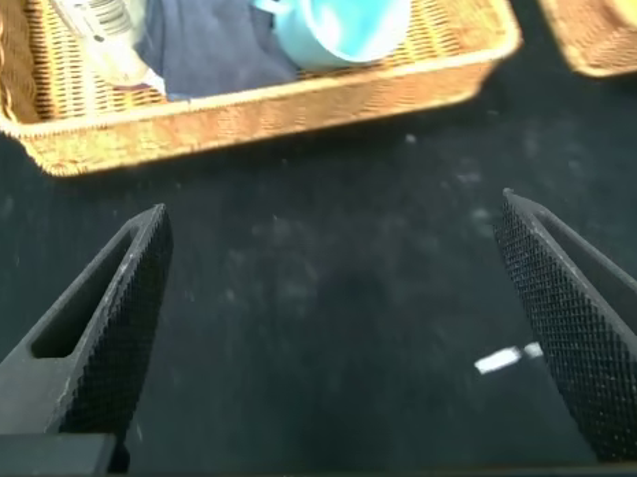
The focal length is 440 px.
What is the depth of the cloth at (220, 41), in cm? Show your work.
Physical span ≈ 9.7 cm
Opposite edges: (148, 41), (276, 41)
Apparent span = 276 - 148 = 128 px
Depth = focal length · physical span / apparent span = 440 · 9.7 / 128 = 33.3 cm
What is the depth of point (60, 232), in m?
0.341
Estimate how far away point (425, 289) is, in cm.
35.7
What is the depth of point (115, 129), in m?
0.311
